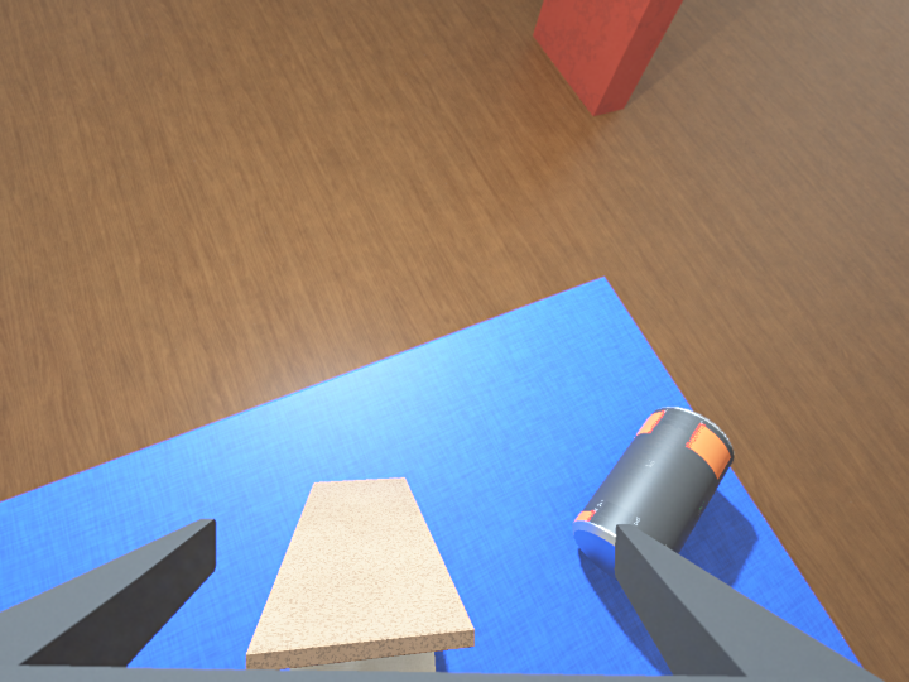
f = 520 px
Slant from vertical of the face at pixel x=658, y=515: 89 degrees
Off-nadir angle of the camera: 27 degrees
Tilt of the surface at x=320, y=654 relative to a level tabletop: 22 degrees
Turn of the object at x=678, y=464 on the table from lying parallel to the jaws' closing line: 49 degrees
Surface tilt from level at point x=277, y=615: 68 degrees
